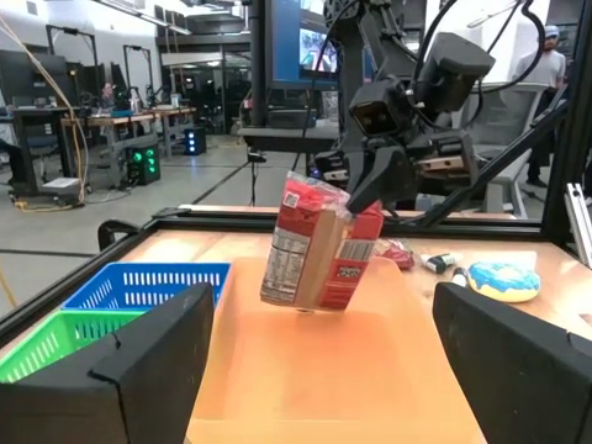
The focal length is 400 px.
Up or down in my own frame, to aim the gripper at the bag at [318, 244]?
down
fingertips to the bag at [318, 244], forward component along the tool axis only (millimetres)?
247
